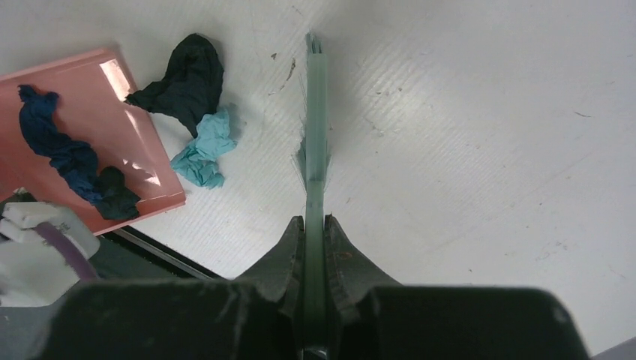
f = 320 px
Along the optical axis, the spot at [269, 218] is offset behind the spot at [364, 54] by 8 cm.
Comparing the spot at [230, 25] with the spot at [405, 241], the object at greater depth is the spot at [405, 241].
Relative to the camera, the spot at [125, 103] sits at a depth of 27 cm.
